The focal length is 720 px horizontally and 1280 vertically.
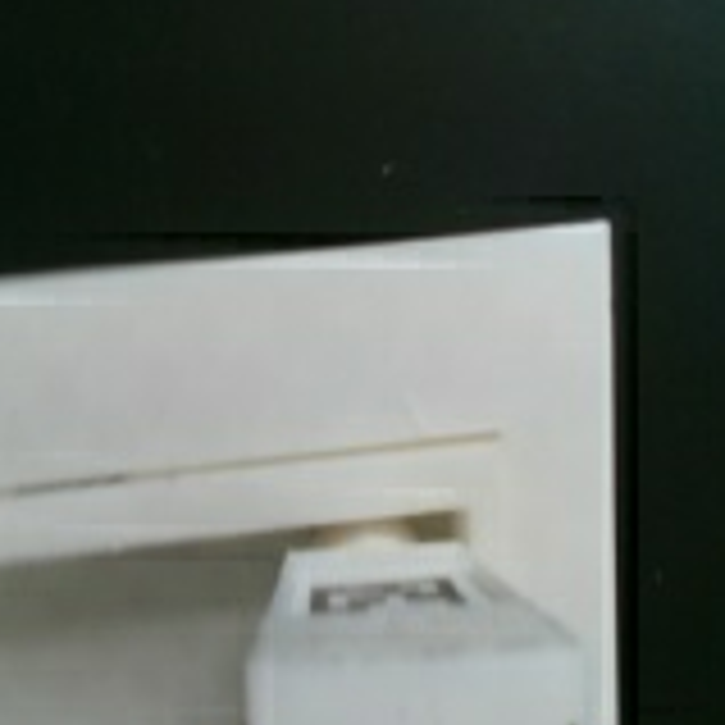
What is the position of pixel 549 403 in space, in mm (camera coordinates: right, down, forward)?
(35, 4, 134)

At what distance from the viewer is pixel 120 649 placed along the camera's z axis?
16.0cm

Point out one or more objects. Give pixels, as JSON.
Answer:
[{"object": "short tagged leg", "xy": [421, 718]}]

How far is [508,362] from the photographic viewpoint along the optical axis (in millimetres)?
134

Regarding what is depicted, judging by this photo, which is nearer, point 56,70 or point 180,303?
point 180,303

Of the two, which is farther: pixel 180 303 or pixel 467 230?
pixel 467 230

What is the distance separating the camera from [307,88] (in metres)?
0.157

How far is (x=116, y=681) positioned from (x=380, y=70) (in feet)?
0.316

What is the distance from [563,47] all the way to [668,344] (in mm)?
44

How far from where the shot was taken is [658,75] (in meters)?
0.161

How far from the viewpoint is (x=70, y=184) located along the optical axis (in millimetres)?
156

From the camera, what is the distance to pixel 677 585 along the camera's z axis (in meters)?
0.166

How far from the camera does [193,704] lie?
0.161 meters

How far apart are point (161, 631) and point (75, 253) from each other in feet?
0.165

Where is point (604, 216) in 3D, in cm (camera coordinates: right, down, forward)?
(5.4, -1.8, 16.1)

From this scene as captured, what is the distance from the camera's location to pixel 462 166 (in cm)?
16.0

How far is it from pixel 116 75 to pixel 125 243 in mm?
20
